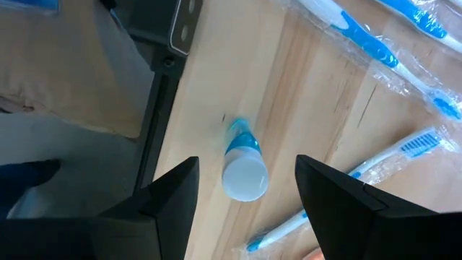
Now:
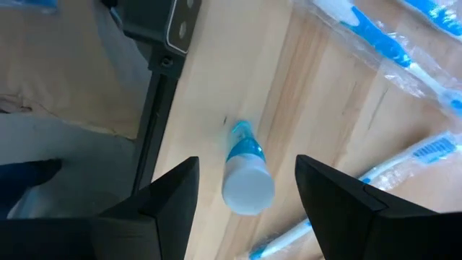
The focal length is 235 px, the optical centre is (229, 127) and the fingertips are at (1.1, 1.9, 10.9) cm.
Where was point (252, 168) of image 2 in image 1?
[249, 159]
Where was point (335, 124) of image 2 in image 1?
[327, 121]
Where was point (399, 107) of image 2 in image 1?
[387, 105]
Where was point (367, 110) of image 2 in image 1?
[357, 108]
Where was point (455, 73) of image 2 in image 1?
[437, 73]
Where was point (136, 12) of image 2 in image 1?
[141, 17]
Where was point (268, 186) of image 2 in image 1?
[264, 175]
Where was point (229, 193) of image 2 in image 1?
[228, 181]
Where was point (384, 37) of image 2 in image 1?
[372, 40]
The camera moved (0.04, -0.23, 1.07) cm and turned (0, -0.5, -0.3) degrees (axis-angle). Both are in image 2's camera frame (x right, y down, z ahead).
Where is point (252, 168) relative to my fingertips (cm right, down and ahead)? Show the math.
In image 1: (249, 159)
Lens distortion: small
Without the rotation = (249, 159) rotated by (0, 0.5, 0.3) degrees = (251, 159)
Disparity in y = 159 - 168 = -9 px, too small to triangulate
Depth by eye ≈ 8.9 cm
Right of the camera = (x - centre x) × depth / focal length = (252 - 229) × 8.9 / 235 = 0.9 cm
Down from the camera = (y - centre y) × depth / focal length = (168 - 127) × 8.9 / 235 = 1.6 cm
Offset = (right, down, depth) - fingertips = (0.9, 1.6, 8.9) - (1.1, 1.9, 10.9) = (-0.2, -0.3, -2.0) cm
Is that point where the fingertips would close? yes
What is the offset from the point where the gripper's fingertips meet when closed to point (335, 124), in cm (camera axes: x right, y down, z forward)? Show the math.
In image 1: (327, 121)
Lens distortion: small
Without the rotation = (327, 121) rotated by (0, 0.5, 0.3) degrees = (329, 121)
Disparity in x = 329 - 335 = -6 px, too small to triangulate
Depth by eye ≈ 17.6 cm
Right of the camera = (x - centre x) × depth / focal length = (335 - 229) × 17.6 / 235 = 7.9 cm
Down from the camera = (y - centre y) × depth / focal length = (124 - 127) × 17.6 / 235 = -0.2 cm
Offset = (right, down, depth) - fingertips = (7.9, -0.2, 17.6) - (1.1, 1.9, 10.9) = (6.8, -2.1, 6.7) cm
Is that point where the fingertips would close? no
